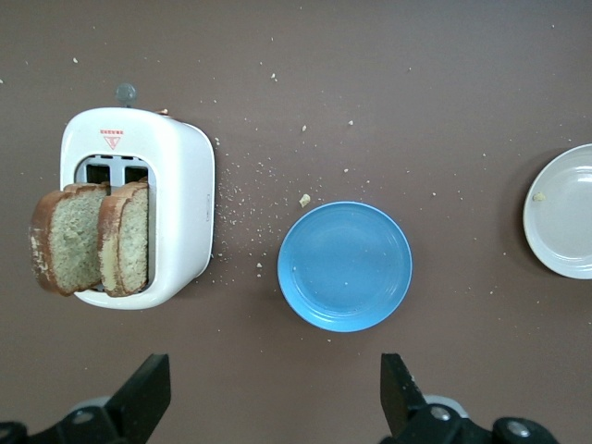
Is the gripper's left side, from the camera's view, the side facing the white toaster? yes
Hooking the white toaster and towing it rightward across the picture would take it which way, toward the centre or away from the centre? toward the centre
